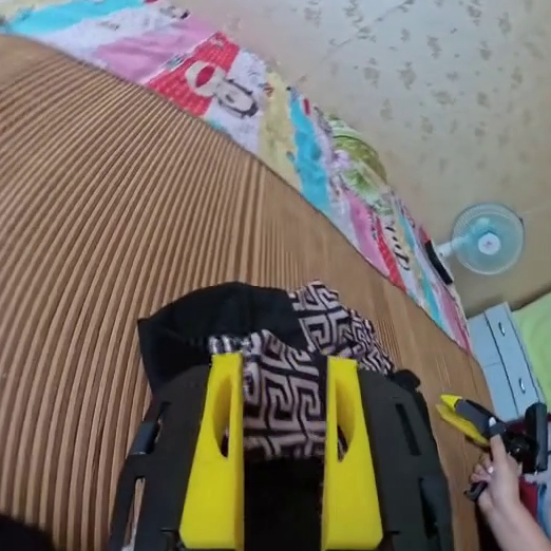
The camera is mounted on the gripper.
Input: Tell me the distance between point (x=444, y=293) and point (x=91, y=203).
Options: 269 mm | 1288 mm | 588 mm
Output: 1288 mm
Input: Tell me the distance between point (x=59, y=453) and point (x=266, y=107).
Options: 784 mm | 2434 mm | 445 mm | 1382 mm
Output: 784 mm
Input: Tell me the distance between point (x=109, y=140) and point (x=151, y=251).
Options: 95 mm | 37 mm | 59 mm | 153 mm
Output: 153 mm
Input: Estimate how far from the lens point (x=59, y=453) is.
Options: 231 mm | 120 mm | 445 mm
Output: 120 mm
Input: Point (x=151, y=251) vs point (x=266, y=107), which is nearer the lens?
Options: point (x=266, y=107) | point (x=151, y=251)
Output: point (x=151, y=251)
